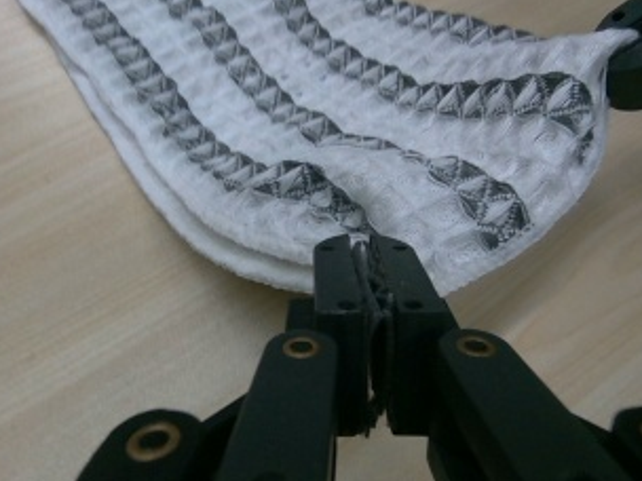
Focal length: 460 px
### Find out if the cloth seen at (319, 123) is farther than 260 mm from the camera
no

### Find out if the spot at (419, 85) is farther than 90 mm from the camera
yes

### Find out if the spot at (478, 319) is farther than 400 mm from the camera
no

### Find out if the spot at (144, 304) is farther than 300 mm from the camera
no

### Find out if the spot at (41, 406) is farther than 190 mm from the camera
no

